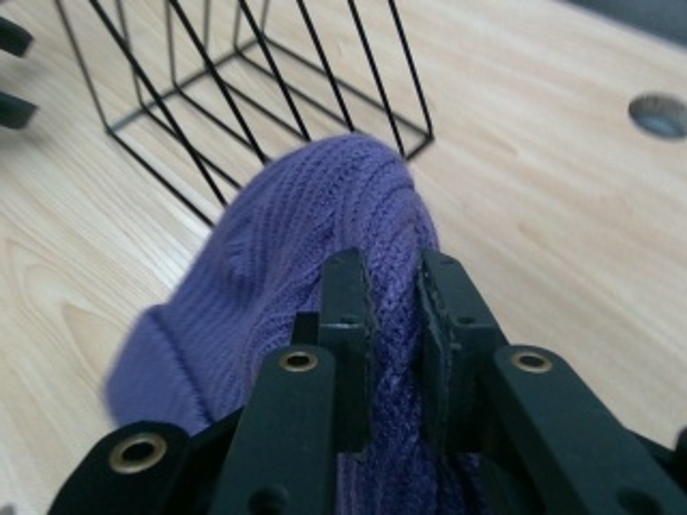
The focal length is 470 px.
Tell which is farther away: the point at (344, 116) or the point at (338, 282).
the point at (344, 116)
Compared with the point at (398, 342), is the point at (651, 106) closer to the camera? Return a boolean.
false
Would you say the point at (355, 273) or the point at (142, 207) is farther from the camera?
the point at (142, 207)
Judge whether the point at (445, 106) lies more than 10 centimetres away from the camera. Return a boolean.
true
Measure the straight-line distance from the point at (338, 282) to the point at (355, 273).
about 0.5 centimetres
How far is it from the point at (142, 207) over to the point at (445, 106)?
about 23.3 centimetres
